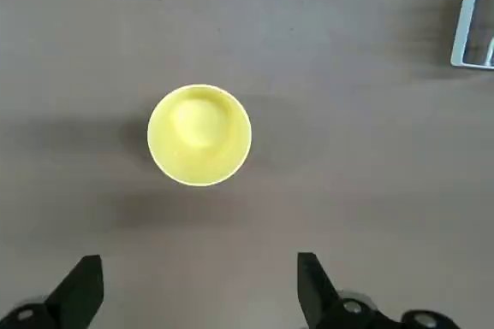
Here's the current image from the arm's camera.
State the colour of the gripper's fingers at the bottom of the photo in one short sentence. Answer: The gripper's fingers are black.
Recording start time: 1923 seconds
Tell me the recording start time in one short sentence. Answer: The recording start time is 1923 seconds.
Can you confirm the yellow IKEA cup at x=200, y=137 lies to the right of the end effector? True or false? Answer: False.
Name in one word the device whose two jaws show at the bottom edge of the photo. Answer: Gripper
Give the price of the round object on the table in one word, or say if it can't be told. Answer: Unknown
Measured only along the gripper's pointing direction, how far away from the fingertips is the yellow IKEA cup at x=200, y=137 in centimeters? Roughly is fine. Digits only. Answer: 17
